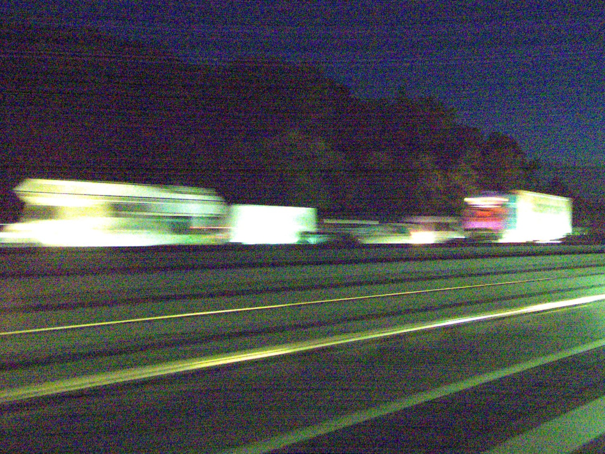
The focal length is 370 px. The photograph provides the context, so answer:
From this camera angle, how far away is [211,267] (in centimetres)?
295

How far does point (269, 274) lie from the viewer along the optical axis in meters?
2.94

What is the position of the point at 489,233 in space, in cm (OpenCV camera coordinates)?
(876, 31, 1700)

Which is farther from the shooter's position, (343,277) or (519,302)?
(519,302)

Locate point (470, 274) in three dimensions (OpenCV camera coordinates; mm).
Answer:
(1943, 528, 4214)

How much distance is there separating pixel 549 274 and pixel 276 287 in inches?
162

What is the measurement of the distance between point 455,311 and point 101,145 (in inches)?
2893

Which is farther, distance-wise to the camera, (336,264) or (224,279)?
(336,264)

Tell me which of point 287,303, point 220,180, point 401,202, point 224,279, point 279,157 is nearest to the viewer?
point 224,279

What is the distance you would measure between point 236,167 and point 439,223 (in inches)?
1462

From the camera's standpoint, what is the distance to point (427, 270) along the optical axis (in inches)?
150

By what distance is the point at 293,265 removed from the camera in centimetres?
330

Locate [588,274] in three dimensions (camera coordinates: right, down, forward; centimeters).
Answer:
(443, 71, 557)

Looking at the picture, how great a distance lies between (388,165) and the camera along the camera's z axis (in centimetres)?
7464

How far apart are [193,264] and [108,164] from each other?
215 feet

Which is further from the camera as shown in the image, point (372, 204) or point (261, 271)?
point (372, 204)

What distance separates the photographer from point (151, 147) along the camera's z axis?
68.1m

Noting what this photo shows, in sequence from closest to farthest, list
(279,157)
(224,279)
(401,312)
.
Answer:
(224,279) < (401,312) < (279,157)

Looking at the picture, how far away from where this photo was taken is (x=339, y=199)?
242 feet

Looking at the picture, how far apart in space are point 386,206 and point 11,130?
213 ft

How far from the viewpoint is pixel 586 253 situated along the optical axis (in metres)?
5.82

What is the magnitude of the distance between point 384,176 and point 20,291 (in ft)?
234

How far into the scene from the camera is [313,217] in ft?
29.0
